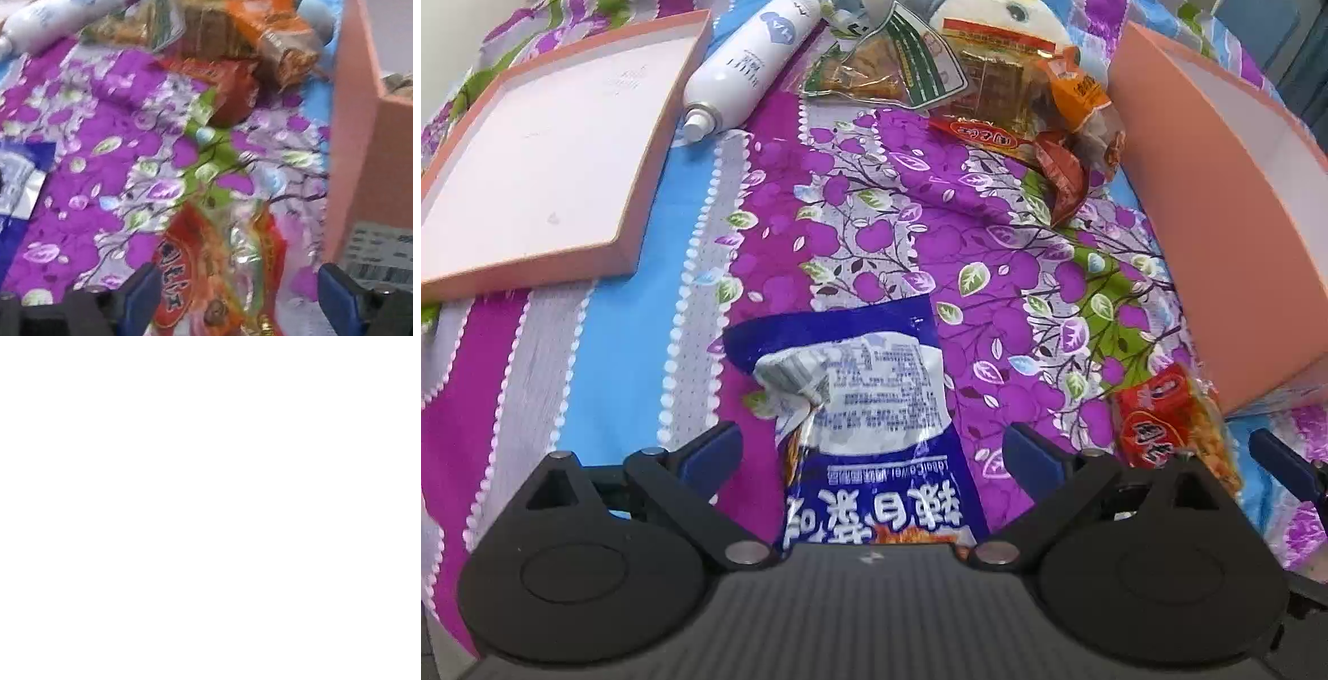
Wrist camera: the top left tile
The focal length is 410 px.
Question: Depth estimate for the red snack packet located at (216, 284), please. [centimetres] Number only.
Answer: 16.8

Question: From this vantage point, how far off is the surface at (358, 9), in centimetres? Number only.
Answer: 25.2

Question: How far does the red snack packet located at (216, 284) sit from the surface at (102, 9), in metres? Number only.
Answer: 0.463

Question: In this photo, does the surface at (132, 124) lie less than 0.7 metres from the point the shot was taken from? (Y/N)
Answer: Y

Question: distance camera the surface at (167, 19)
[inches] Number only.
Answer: 17.3

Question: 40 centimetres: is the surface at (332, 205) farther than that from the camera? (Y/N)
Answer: N

